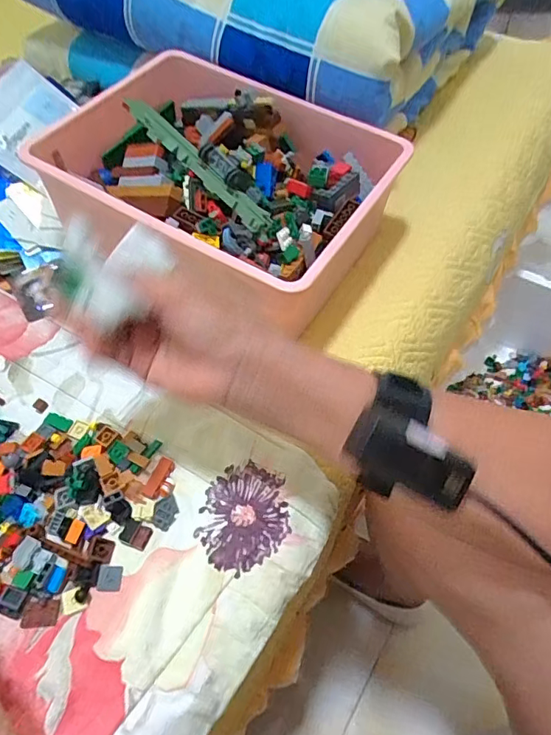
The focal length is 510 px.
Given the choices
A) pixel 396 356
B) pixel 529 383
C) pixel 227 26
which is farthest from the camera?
pixel 529 383

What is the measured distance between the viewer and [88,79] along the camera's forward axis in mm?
695

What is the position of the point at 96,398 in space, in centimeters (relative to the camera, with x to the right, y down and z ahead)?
(-16.1, 2.8, 45.9)

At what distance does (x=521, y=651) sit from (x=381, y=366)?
0.820 feet

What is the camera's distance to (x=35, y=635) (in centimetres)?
34.5

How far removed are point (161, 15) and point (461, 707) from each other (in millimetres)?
950

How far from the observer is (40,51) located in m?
0.71

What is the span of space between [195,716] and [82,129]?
558 millimetres

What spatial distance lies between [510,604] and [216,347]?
271 mm

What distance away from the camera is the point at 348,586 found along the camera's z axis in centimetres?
74.8

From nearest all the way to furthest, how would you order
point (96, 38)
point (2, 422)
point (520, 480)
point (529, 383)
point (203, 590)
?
point (520, 480), point (203, 590), point (2, 422), point (96, 38), point (529, 383)

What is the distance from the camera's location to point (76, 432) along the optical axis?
1.422 ft

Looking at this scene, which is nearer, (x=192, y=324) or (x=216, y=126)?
(x=192, y=324)

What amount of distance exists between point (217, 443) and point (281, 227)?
0.646 feet

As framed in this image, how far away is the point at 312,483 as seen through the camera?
40.2 centimetres

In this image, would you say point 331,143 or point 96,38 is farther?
point 96,38

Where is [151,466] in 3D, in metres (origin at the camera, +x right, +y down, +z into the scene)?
(-0.099, 0.079, 0.406)

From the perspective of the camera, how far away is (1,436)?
0.43 metres

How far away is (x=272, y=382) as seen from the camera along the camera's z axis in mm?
311

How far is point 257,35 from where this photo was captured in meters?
0.54

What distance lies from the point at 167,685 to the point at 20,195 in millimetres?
495

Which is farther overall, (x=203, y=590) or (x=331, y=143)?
(x=331, y=143)

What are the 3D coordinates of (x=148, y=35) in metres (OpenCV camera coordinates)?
(-0.151, -0.394, 0.604)
